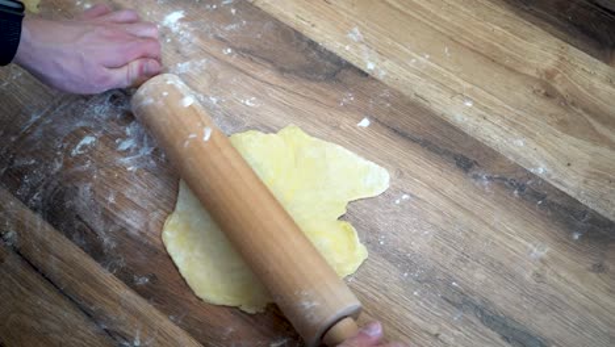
### width of the flattened dough at x=297, y=189? In cm, please. No need to be exact. Just the number.
20

